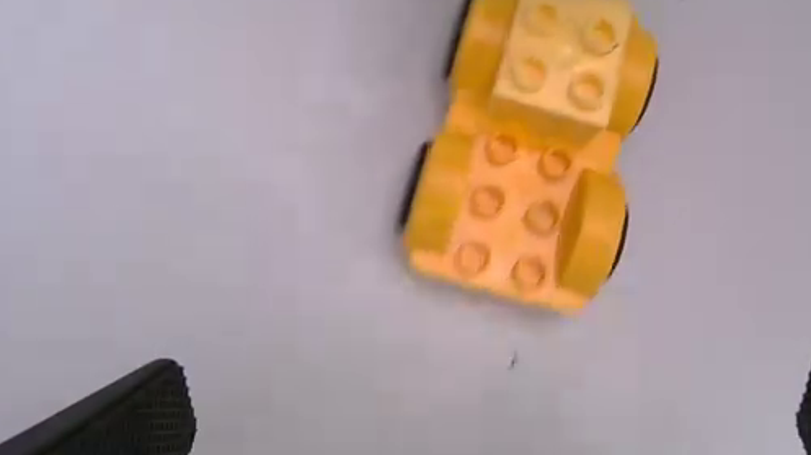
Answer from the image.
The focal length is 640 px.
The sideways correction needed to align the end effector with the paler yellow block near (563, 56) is 1.7 centimetres right.
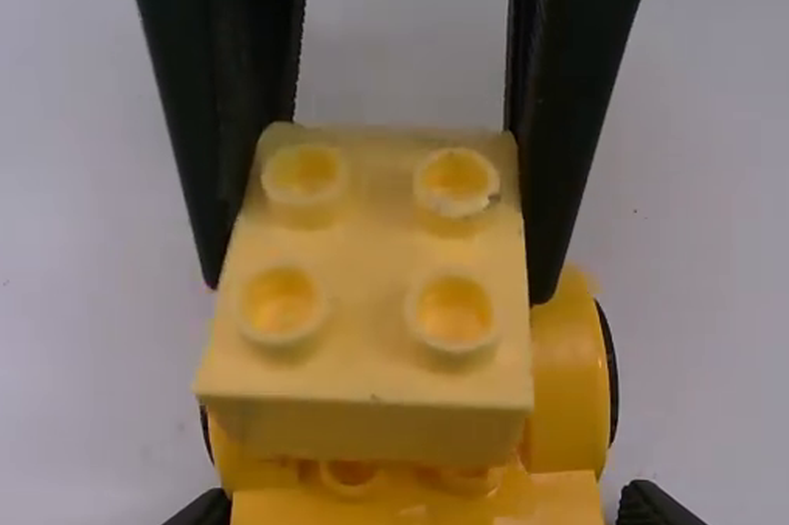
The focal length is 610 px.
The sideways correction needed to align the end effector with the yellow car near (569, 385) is 1.9 centimetres right.
